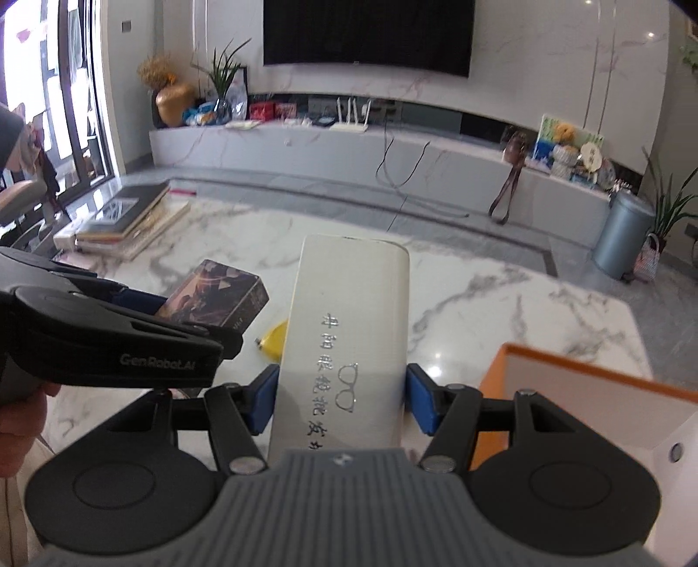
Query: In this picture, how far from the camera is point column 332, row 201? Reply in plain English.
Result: It's about 5.2 feet away.
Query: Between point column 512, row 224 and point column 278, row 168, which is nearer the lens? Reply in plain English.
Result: Point column 512, row 224 is nearer.
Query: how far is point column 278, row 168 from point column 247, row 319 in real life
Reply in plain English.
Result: About 6.0 feet, straight-line.
